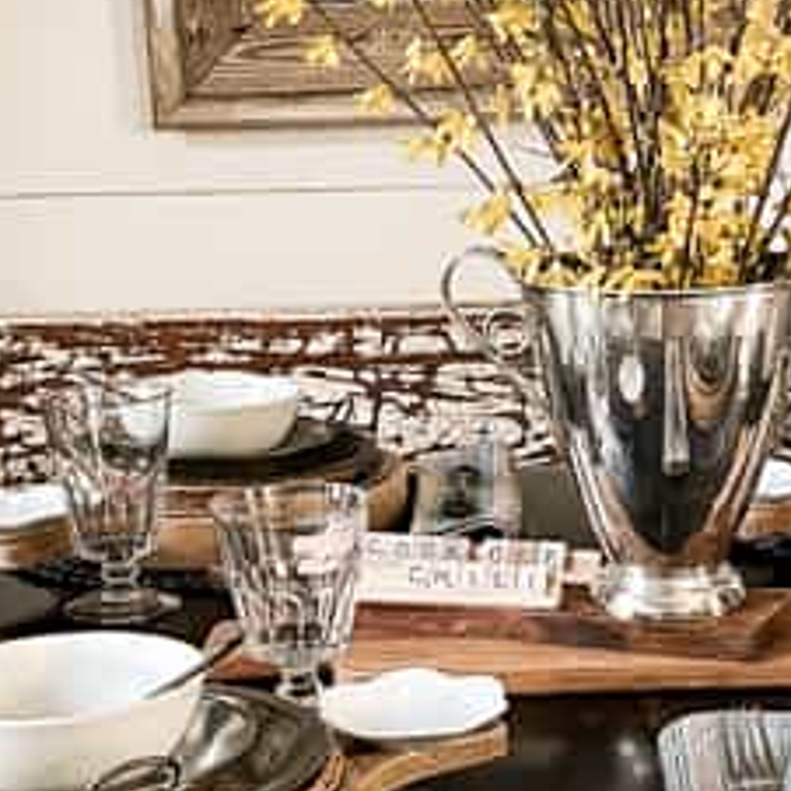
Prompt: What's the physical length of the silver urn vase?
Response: 22cm

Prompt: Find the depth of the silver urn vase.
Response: 241cm

